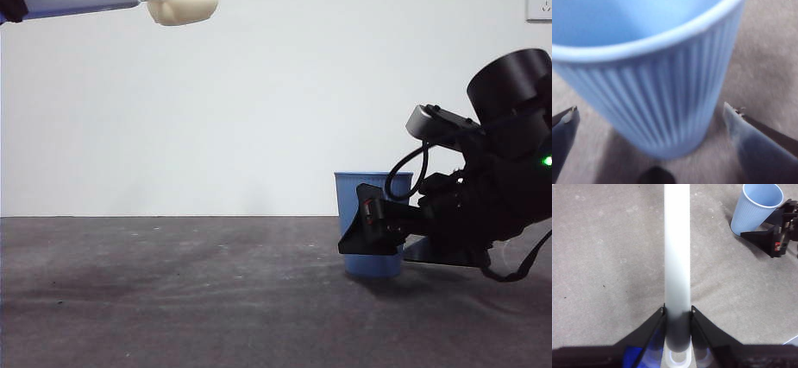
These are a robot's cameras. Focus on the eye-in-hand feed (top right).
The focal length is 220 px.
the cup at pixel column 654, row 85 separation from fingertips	7.3 cm
